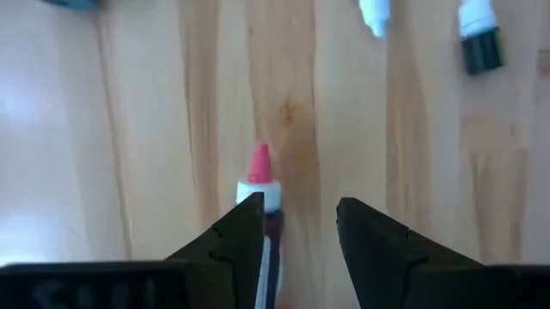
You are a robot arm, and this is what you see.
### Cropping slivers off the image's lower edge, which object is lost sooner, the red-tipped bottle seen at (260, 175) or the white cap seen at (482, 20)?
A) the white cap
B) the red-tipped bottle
B

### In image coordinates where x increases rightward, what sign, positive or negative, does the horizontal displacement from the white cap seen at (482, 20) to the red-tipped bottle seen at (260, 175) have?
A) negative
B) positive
A

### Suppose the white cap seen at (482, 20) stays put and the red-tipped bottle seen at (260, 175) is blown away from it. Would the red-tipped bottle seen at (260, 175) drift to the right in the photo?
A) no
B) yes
A

